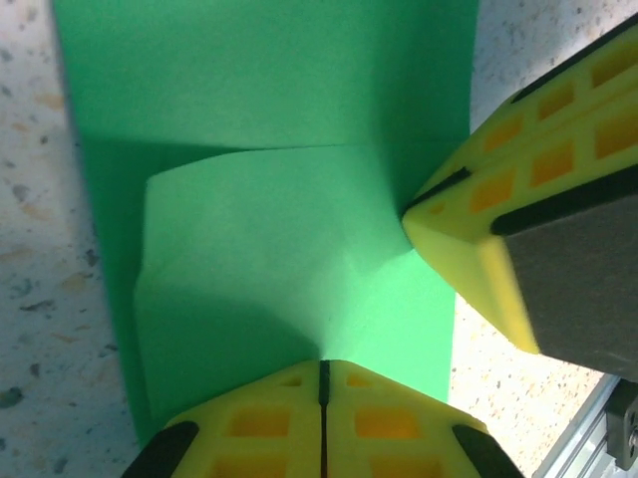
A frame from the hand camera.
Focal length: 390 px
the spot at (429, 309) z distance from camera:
12 centimetres
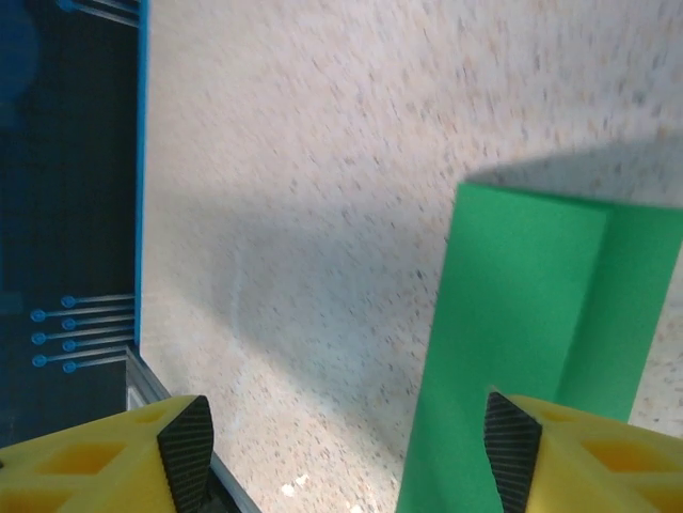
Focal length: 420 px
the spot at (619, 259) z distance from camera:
14 centimetres
